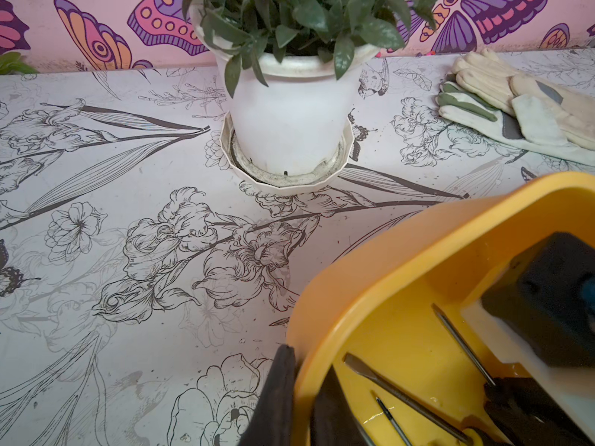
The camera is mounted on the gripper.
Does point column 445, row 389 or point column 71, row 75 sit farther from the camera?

Point column 71, row 75.

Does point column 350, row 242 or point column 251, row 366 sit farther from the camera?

Point column 350, row 242.

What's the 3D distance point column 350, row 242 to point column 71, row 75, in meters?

0.458 m.

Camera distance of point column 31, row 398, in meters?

0.202 m.

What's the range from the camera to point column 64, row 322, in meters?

0.226 m.

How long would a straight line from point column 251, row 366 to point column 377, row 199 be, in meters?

0.209 m.

